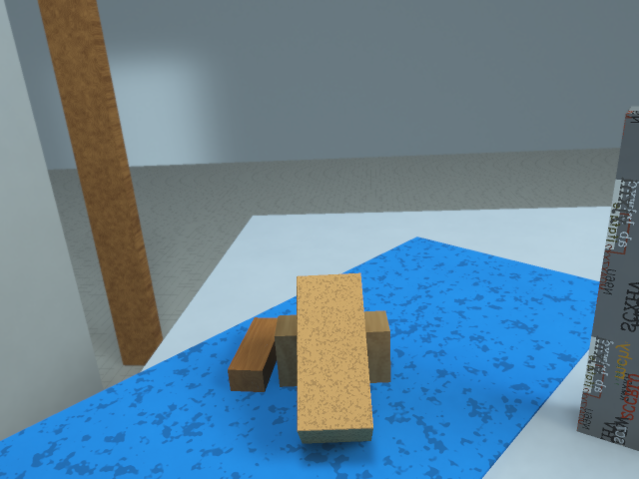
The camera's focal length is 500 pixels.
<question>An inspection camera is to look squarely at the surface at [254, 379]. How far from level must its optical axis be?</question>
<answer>Approximately 0°</answer>
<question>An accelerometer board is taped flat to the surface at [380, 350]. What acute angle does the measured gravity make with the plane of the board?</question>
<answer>Approximately 0°</answer>
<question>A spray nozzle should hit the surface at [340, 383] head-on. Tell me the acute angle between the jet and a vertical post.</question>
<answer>Approximately 37°</answer>
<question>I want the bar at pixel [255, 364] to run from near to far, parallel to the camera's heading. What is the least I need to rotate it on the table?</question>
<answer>Approximately 9°</answer>
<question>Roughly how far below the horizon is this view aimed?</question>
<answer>Approximately 21°</answer>
